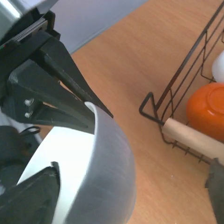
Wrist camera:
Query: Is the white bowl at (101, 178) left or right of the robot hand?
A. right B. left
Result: B
